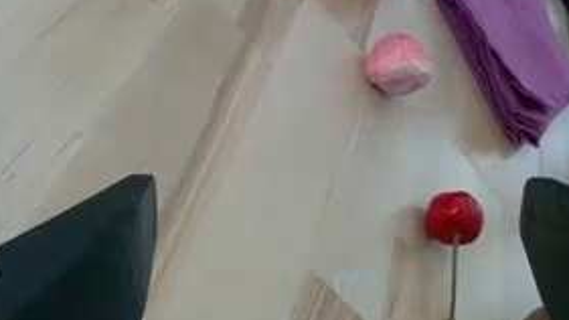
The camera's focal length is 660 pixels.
In this image, the depth of pixel (154, 41) is roughly 21 cm.
The z-distance from the camera to pixel (489, 73) is 43 cm.
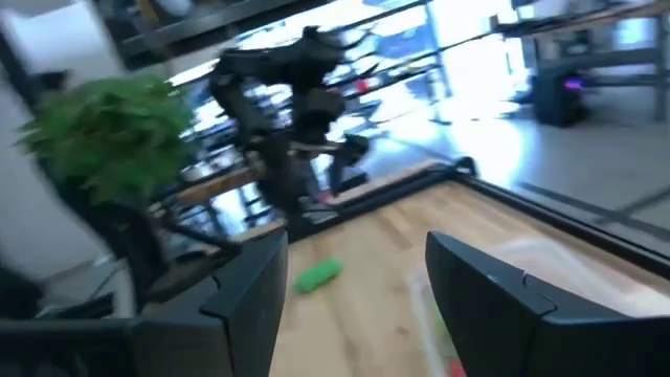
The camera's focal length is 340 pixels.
In this image, the depth of pixel (501, 304) is roughly 7 cm.
The z-distance from the camera to pixel (514, 204) is 60 cm.
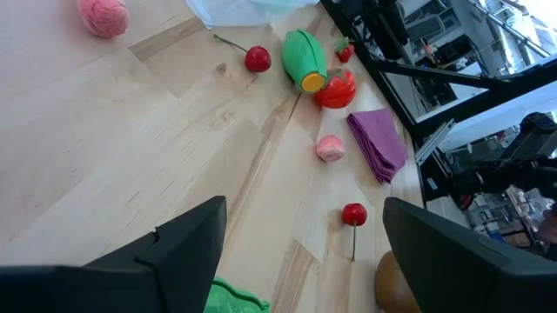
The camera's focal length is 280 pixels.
In this image, the depth of pixel (119, 289) is roughly 5 cm.
The z-distance from the camera to pixel (220, 182) is 20 cm.
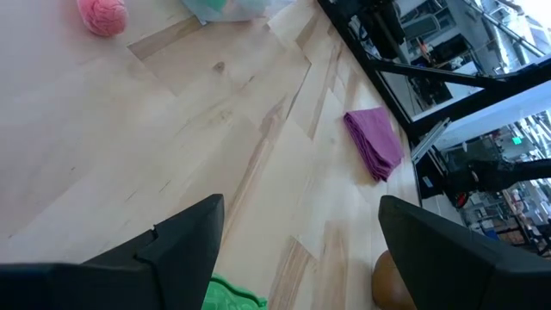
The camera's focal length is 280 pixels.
In this image, the depth of pixel (291, 257) is roughly 22 cm.
The z-distance from the camera to pixel (115, 132) is 15 cm.
